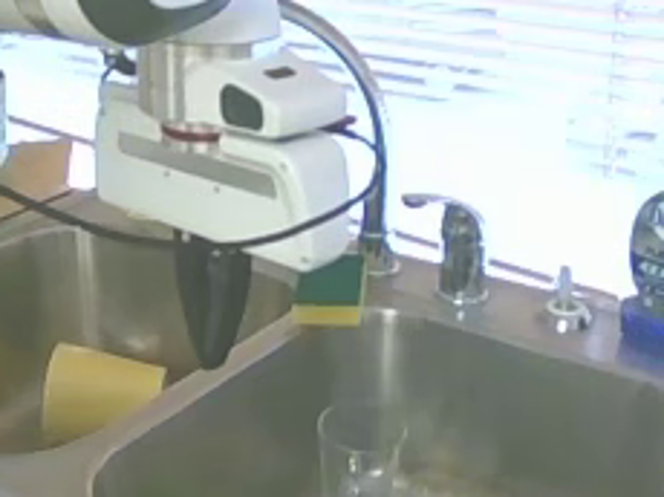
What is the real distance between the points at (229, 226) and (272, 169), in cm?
5.8
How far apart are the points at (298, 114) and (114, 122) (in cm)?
16.5
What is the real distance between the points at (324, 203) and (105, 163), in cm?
18.6
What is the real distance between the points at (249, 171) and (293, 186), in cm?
4.3
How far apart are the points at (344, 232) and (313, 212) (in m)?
0.03
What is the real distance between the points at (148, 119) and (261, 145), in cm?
10.9
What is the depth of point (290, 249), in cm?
65.7
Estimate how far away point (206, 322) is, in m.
0.74
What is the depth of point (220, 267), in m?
0.71
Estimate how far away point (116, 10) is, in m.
0.55
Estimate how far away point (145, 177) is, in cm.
72.9
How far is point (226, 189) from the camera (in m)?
0.68
